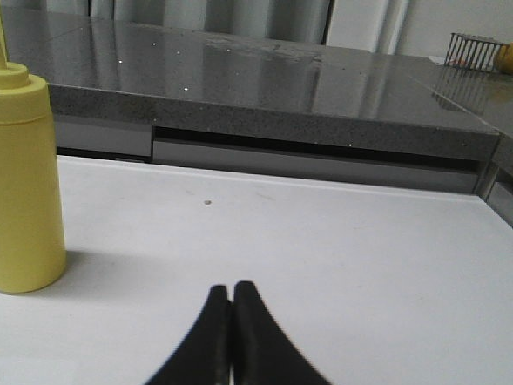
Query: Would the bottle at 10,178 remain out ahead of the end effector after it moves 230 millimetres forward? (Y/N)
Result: N
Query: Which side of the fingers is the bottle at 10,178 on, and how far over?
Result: Estimate: 15.3 centimetres to the left.
